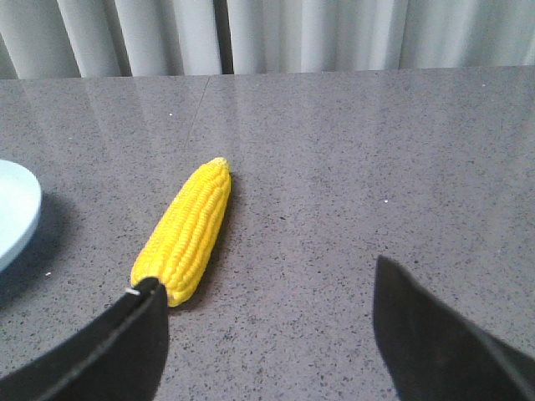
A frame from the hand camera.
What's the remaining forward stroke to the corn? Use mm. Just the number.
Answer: 171
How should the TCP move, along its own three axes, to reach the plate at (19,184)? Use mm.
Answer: left 246, down 66 and forward 285
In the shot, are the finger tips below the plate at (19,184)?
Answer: yes
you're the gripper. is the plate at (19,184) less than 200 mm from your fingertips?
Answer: no
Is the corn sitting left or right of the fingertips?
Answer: left
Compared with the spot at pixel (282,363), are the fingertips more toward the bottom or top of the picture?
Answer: top
